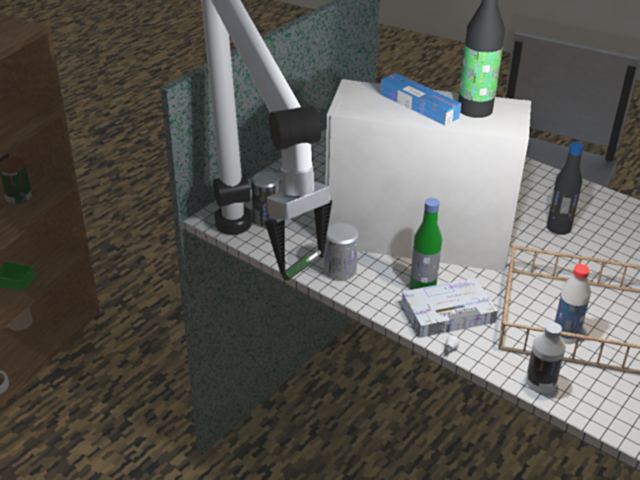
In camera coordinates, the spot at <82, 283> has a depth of 314 centimeters.
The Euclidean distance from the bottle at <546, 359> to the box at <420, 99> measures 59 centimeters.
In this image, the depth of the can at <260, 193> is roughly 212 centimeters.
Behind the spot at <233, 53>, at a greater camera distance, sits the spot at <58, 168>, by 73 centimeters.
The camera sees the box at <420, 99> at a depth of 191 centimeters.
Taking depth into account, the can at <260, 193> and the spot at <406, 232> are 35 centimeters apart.
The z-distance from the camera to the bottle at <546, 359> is 172 centimeters.
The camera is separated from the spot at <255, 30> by 172 centimeters.
